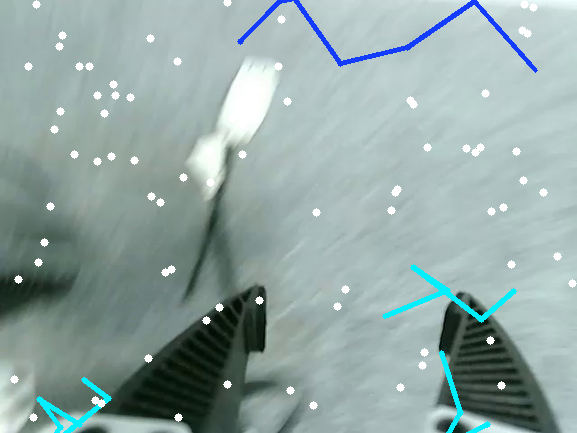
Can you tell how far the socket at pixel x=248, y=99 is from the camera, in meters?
~0.348 m.

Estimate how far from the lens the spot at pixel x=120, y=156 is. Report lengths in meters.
~0.339 m.

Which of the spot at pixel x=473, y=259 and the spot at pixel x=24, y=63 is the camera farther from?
The spot at pixel x=24, y=63.

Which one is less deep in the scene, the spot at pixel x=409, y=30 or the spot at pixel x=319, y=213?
The spot at pixel x=319, y=213.

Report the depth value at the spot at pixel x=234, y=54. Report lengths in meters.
~0.366 m.

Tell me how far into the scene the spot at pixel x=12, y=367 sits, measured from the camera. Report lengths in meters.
~0.287 m.

